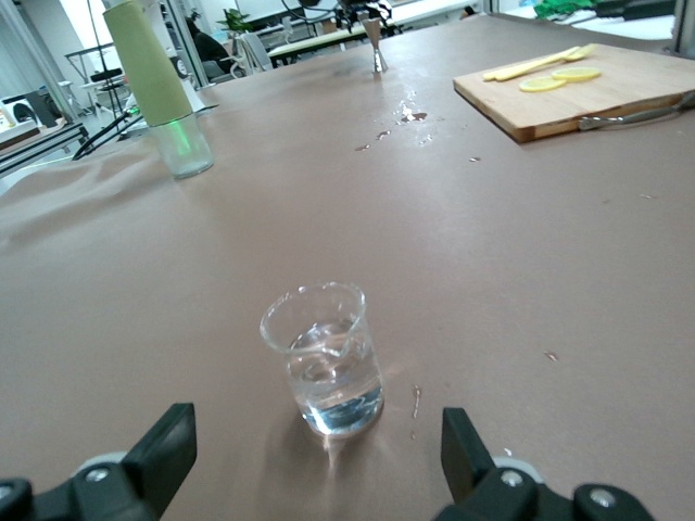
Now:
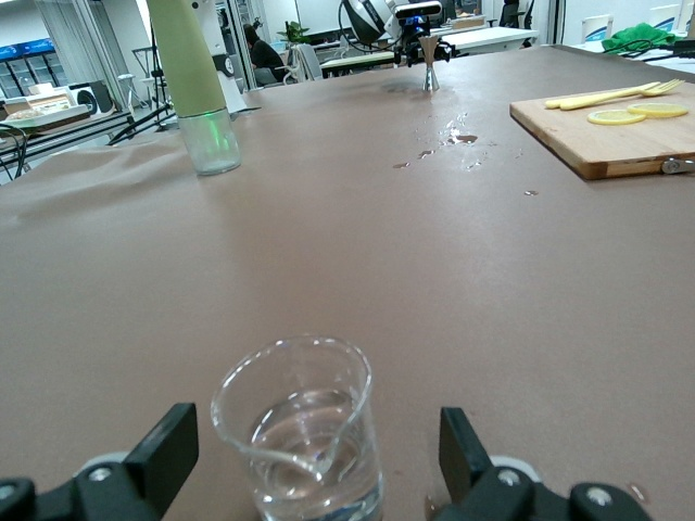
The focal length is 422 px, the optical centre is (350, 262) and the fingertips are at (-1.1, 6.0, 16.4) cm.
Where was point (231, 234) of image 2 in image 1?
[222, 228]
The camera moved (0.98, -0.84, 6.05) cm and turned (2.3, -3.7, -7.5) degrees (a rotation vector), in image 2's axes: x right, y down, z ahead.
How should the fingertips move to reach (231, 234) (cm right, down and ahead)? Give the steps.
Match in image 1: (222, 228)
Lens distortion: small
Corrected for the turn = (222, 228) rotated by (-2.3, 3.7, 7.5) degrees = (256, 231)
Parallax in x = 256 - 231 = 25 px
Pixels from centre = 256 - 350 = -94 px
Depth = (focal length * move right - pixels from centre * move ahead) / parallax = (422 * 0.98 - (-94) * 6.05) / 25 = (413.56 - (-568.7)) / 25 = 982.26 / 25 = 39.3 cm
Right of the camera = (x - centre x) * depth / focal length = (231 - 350) * 39.3 / 422 = -11.1 cm
Down from the camera = (y - centre y) * depth / focal length = (234 - 262) * 39.3 / 422 = -2.6 cm
From the fingertips = (right, down, depth) - fingertips = (-11.1, -2.6, 39.3) - (-1.1, 6.0, 16.4) = (-10.0, -8.6, 22.9) cm
Between the fingers? no
